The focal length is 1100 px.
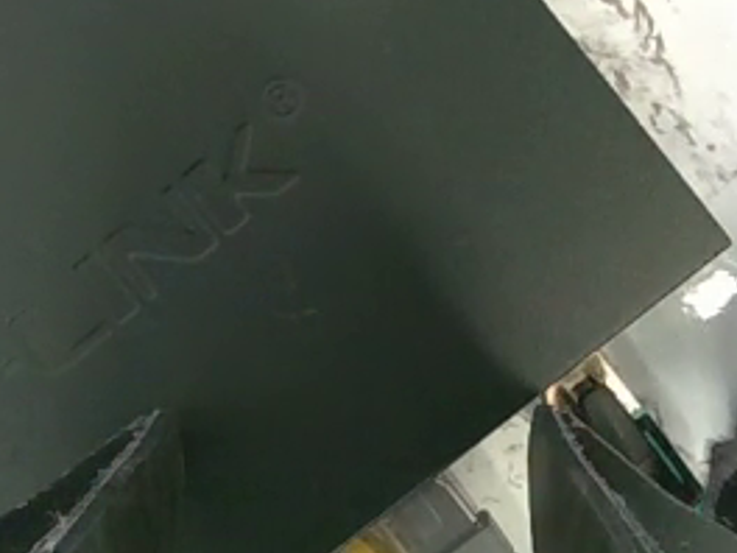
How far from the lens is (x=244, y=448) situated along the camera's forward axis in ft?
0.495

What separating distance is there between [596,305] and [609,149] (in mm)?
21

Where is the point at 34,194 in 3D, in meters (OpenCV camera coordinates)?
(-0.046, -0.011, 0.150)

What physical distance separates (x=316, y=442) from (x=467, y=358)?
0.024 metres

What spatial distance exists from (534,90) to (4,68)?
72 mm

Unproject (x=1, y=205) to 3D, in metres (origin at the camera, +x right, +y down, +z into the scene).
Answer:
(-0.050, -0.010, 0.150)

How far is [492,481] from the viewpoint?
178 millimetres

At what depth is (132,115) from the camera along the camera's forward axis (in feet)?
0.489

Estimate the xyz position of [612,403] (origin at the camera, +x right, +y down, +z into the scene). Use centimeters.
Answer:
(3.9, 2.0, 17.4)

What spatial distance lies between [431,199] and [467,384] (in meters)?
0.026

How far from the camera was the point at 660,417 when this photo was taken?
0.578 feet

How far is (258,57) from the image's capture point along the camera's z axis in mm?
148

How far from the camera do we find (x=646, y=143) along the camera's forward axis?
14.8cm

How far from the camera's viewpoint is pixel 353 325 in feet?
0.491

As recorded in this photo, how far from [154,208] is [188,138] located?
0.035 feet

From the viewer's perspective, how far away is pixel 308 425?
150 millimetres

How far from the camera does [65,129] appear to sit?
5.88 inches
